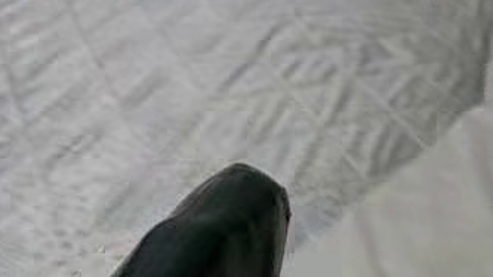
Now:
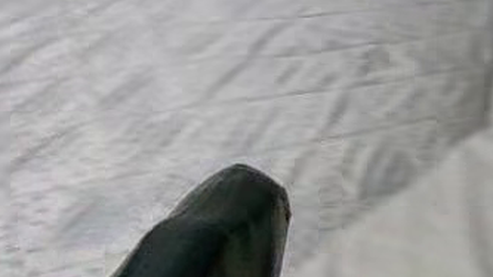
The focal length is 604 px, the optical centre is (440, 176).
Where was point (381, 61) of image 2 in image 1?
[378, 53]
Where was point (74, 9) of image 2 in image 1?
[86, 19]
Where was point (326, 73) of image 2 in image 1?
[328, 66]
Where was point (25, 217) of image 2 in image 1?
[68, 205]
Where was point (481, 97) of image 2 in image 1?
[475, 81]
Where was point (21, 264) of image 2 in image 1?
[70, 245]
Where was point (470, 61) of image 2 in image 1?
[461, 49]
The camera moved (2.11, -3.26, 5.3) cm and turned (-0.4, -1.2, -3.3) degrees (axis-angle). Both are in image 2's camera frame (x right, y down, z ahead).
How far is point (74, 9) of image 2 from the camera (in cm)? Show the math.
Match in image 1: (86, 19)
Lens distortion: small
Corrected for the turn = (86, 19) rotated by (0.4, 1.2, 3.3) degrees = (112, -3)
Disparity in x = 112 - 74 = 38 px
Pixels from centre = 112 - 440 = -328 px
Depth = (focal length × move right - pixels from centre × move ahead) / disparity = (604 × 2.11 - (-328) × 5.3) / 38 = (1274.44 - (-1738.4)) / 38 = 3012.84 / 38 = 79.3 cm
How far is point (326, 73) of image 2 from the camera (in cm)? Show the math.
Match in image 1: (328, 66)
Lens distortion: small
Corrected for the turn = (328, 66) rotated by (0.4, 1.2, 3.3) degrees = (348, 56)
Disparity in x = 348 - 326 = 22 px
Pixels from centre = 348 - 440 = -92 px
Depth = (focal length × move right - pixels from centre × move ahead) / disparity = (604 × 2.11 - (-92) × 5.3) / 22 = (1274.44 - (-487.6)) / 22 = 1762.04 / 22 = 80.1 cm
